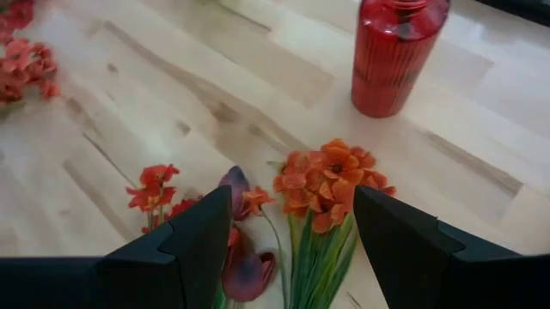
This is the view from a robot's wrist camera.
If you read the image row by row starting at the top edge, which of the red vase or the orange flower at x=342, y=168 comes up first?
the red vase
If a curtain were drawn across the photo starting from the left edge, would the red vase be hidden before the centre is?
no
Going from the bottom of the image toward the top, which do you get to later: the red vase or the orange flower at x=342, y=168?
the red vase
